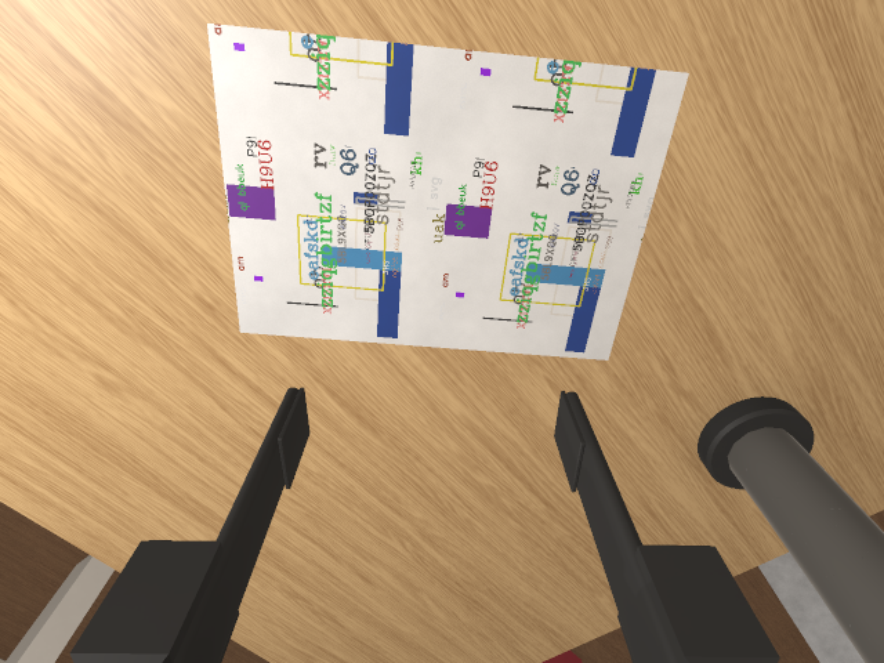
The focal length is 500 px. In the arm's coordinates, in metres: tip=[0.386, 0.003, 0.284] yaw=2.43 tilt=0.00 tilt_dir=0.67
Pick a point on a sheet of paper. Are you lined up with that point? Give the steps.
Sheet of paper: at (435, 189)
Going straight down, the gripper lands at: (436, 205)
Offset right in the picture ≈ -0.001 m
Offset up in the picture ≈ 0.011 m
Picture right, in the arm's axes = (cos(yaw), sin(yaw)) = (cos(2.43), sin(2.43)) = (-0.757, 0.653)
Picture up, in the arm's axes = (-sin(yaw), cos(yaw)) = (-0.653, -0.757)
Move = offset right × picture right + offset up × picture up = -0.001 × (-0.757, 0.653) + 0.011 × (-0.653, -0.757) = (-0.006, -0.009) m
Goal = tip + move = (0.386, 0.003) + (-0.006, -0.009) = (0.380, -0.006) m
Distance to move = √((-0.006)² + (-0.009)²) = 0.011 m
Lined up (within 0.02 m)? 0.011 < 0.02, so yes
